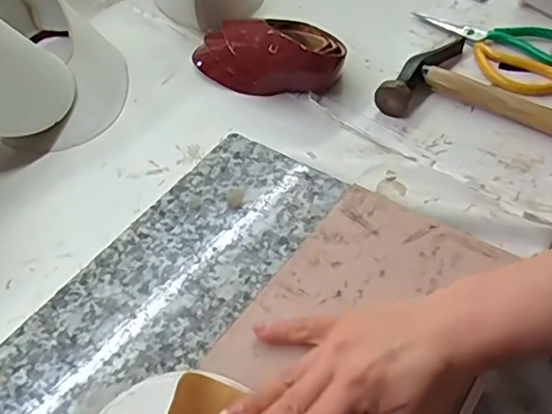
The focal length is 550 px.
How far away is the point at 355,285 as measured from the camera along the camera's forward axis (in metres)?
0.395

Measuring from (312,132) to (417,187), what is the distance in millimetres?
121

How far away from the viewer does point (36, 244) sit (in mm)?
474

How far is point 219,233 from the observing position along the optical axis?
0.437 metres

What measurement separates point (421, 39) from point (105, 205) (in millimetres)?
406

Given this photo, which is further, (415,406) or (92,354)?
(92,354)

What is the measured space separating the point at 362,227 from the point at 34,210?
0.972 ft

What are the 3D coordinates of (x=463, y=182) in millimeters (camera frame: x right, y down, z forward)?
(164, -21, 482)

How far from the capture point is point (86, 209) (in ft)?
1.627

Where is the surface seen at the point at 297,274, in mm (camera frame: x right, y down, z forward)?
(16, 50, 404)

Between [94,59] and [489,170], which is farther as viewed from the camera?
[94,59]

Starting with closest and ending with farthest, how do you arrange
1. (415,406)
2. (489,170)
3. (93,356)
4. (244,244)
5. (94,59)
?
(415,406), (93,356), (244,244), (489,170), (94,59)

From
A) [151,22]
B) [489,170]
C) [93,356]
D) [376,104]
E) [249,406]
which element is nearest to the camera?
[249,406]

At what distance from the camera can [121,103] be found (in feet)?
1.978

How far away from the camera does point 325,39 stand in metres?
0.575

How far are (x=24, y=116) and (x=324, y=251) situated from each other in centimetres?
33.6

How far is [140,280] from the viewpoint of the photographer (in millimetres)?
413

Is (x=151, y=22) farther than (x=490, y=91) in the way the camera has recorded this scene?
Yes

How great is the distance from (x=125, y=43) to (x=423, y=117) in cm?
36.8

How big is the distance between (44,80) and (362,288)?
15.57 inches

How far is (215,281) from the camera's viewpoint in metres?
0.408

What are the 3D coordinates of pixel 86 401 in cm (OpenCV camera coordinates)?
(-12.2, 12.5, 35.5)

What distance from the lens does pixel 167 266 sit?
41.9 centimetres
